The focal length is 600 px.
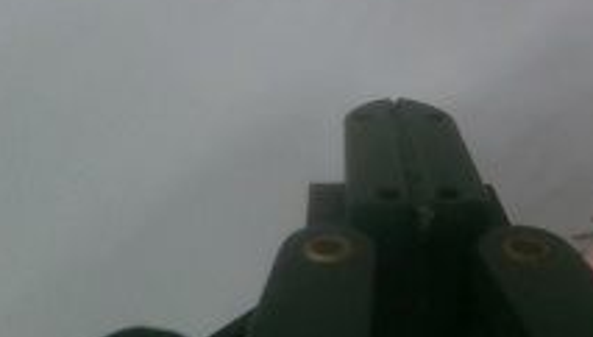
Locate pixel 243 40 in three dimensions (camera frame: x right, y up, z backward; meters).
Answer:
(-0.011, 0.028, -0.132)

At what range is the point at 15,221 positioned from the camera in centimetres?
12.6

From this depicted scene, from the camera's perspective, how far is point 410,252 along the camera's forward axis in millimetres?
73

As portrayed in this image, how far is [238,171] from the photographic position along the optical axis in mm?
125

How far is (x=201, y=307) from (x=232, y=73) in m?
0.048

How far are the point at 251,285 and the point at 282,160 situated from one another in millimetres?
25

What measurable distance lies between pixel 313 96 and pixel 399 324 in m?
0.064

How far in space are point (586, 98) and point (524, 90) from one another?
0.013m

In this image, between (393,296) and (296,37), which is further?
(296,37)

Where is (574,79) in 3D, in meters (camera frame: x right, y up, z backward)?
(0.060, 0.019, -0.124)

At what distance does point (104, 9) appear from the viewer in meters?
0.136

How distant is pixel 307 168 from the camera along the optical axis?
0.407 feet

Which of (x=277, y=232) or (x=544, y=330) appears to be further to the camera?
(x=277, y=232)

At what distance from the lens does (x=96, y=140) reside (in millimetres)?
128

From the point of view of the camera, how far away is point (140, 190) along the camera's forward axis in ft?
0.411

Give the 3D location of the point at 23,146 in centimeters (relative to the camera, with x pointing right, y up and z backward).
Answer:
(-5.7, 0.5, -12.9)

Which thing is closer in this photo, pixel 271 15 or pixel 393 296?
pixel 393 296

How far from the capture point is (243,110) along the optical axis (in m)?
0.128

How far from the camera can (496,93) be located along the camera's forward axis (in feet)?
0.410

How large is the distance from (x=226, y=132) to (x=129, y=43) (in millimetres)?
31

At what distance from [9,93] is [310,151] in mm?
66
